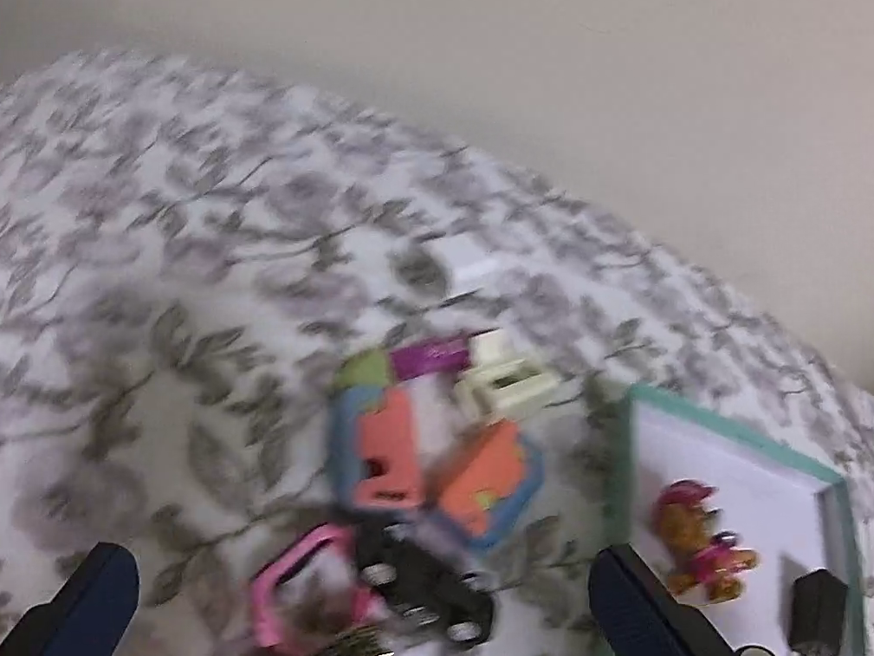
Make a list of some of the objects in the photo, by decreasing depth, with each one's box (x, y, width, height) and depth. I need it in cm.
- white eraser: [424, 233, 78, 65], 34.4 cm
- purple block: [390, 335, 80, 46], 31.5 cm
- white eraser: [469, 328, 50, 42], 30.4 cm
- orange blue toy block: [330, 386, 94, 127], 25.7 cm
- orange blue toy block: [436, 419, 108, 132], 25.3 cm
- small teddy bear toy: [652, 479, 108, 124], 24.4 cm

